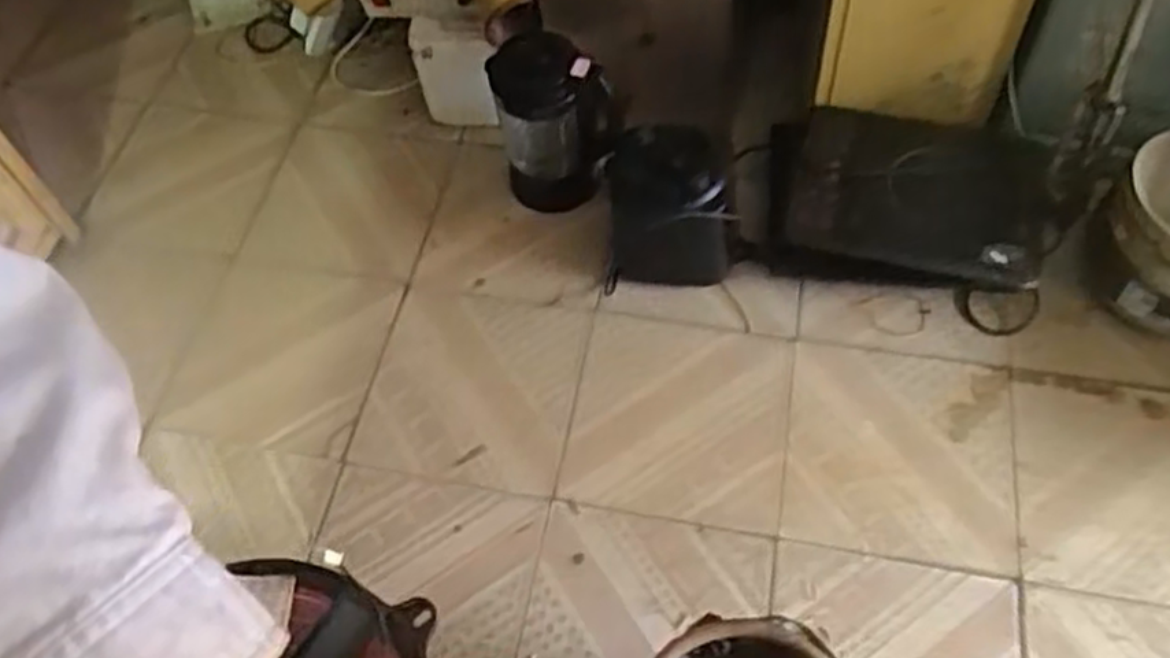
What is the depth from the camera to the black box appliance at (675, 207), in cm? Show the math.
Edges: (667, 124), (667, 286)
Actual size parallel to the image plane ≈ 22.9 cm
Apparent size = 286 - 124 = 162 px
Focal length ≈ 970 px
Depth = focal length · actual size / apparent size = 970 · 22.9 / 162 = 137.1 cm
